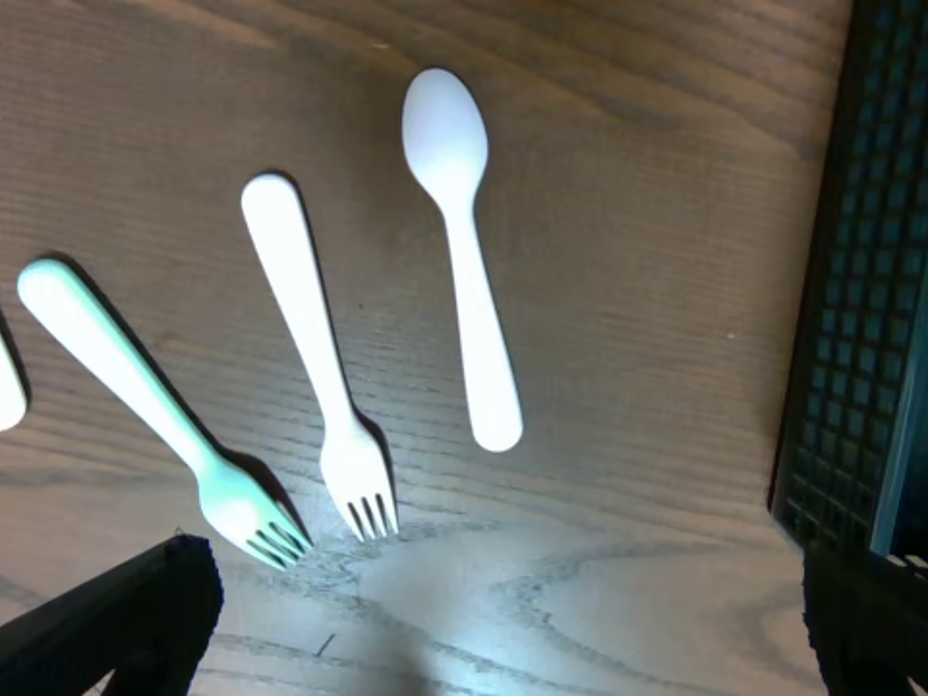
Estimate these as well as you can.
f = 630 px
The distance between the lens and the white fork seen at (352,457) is 269 mm.
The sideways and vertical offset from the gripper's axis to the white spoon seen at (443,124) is 23 mm left and 42 mm up.
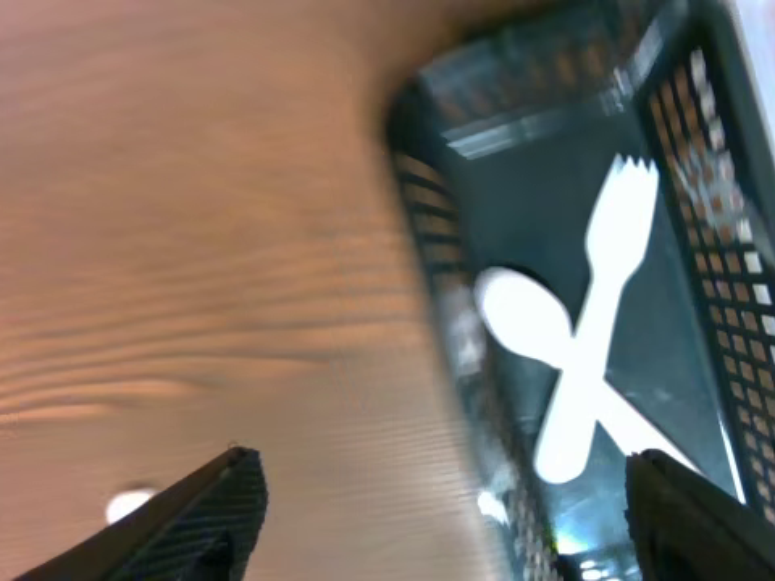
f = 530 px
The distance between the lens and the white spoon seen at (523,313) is 266 mm.
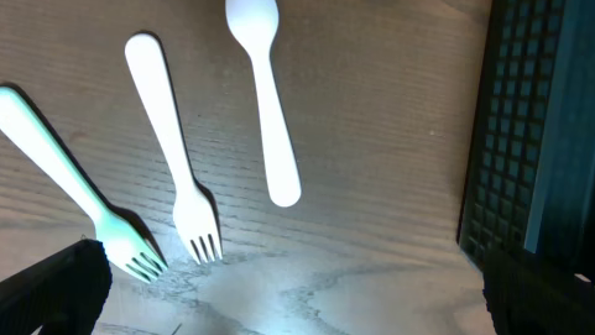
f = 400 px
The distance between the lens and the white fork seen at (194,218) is 273 mm.
